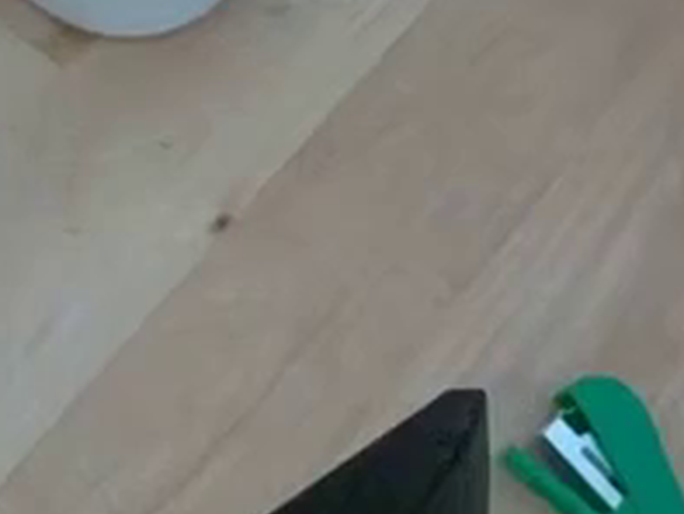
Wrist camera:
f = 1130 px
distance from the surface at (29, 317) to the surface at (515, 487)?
About 10.0 cm

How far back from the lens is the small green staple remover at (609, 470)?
About 21.7 cm

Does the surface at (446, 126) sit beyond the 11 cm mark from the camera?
Yes

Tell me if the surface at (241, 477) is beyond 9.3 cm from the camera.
Yes

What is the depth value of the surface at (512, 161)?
About 24.9 cm

